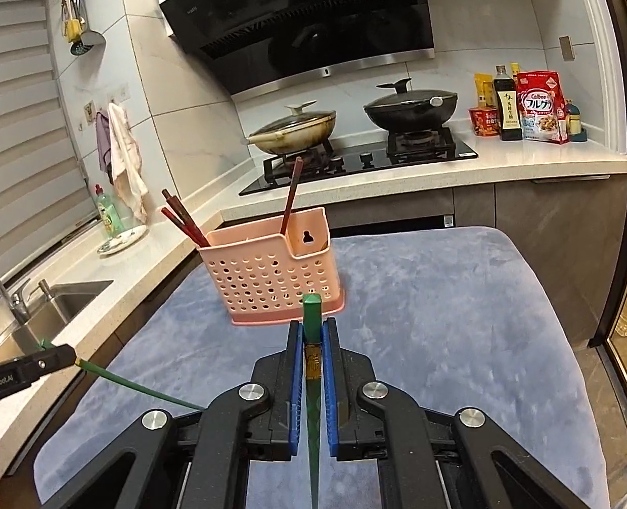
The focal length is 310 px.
is the surface at 264,331 behind the surface at 141,222 depth-wise
A: Yes B: No
B: No
Tell me by how much the surface at 229,231 is farther from the camera than the surface at 249,439.
A: 40.9 centimeters B: 23.9 centimeters
A: 40.9 centimeters
Work out how far the surface at 196,379 is from the surface at 229,231.
A: 22.8 centimeters B: 41.1 centimeters
A: 22.8 centimeters
In terms of depth, which comes first from the camera: the surface at 213,39 or the surface at 196,379?
A: the surface at 196,379 B: the surface at 213,39
A: the surface at 196,379
Given 30 centimeters, is the surface at 330,250 nearer the camera than that?
A: No B: Yes
A: No
How distant is the surface at 264,331 from the surface at 213,39?
A: 104.0 centimeters B: 14.9 centimeters C: 28.4 centimeters D: 54.4 centimeters
A: 104.0 centimeters
